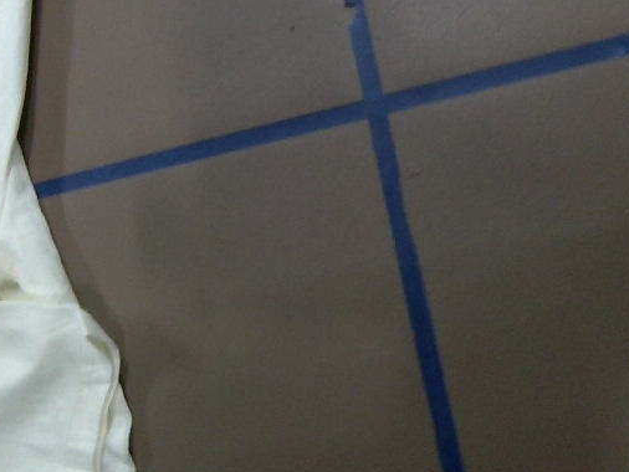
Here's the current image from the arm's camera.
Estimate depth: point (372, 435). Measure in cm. ~27.7 cm
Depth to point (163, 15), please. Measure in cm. ~31.4 cm
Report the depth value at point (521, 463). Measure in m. ~0.263 m
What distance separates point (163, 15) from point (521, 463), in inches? ~11.4 in
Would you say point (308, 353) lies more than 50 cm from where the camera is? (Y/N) N
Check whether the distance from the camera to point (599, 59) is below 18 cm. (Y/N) N
